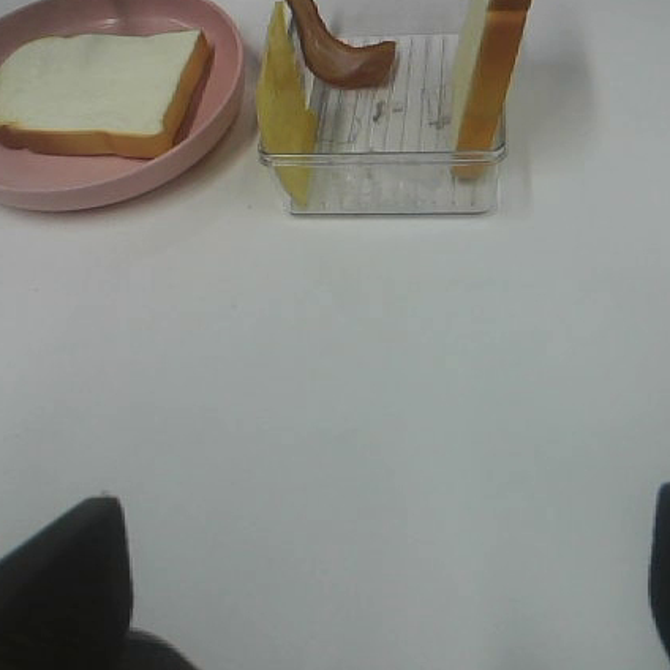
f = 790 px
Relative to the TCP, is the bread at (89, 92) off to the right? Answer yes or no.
no
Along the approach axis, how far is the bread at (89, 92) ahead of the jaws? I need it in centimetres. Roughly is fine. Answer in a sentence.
In the pointing direction, the distance still to close between the jaws and the bread at (89, 92) is 41 cm.
